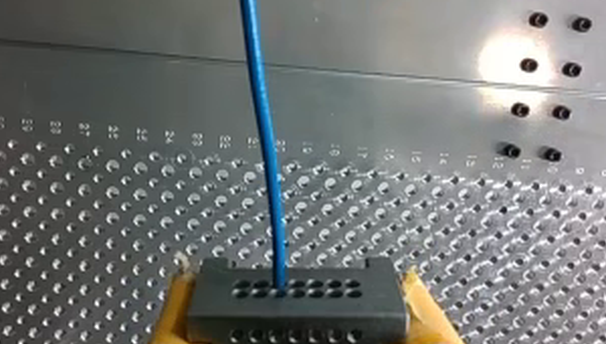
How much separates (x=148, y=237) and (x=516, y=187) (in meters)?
0.28

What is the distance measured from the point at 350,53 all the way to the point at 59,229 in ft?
0.82

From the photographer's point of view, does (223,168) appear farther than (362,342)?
Yes

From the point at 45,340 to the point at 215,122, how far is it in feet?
0.73

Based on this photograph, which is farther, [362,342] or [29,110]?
[29,110]

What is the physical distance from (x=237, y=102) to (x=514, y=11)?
0.648 ft

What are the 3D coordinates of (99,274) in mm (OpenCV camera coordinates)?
(-156, 78, 460)

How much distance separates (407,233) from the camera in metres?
0.46

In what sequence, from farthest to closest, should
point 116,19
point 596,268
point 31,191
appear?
point 596,268 → point 31,191 → point 116,19

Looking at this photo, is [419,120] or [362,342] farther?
[419,120]

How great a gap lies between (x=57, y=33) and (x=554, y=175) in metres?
0.36

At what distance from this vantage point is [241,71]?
427 mm

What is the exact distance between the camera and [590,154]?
45.0cm

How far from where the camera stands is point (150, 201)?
0.45 m

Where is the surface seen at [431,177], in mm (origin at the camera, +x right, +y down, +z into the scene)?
(94, 4, 450)

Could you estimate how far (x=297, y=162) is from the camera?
1.457 ft

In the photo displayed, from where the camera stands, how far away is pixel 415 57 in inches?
16.87

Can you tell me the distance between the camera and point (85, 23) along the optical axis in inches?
16.34

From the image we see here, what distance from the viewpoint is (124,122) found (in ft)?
1.42

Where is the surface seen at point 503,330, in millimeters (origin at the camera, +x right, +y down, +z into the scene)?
(161, 127, 486)

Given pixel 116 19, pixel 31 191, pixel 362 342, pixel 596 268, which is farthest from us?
pixel 596 268

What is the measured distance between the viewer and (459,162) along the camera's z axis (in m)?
0.45

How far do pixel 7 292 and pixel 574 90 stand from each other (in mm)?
445
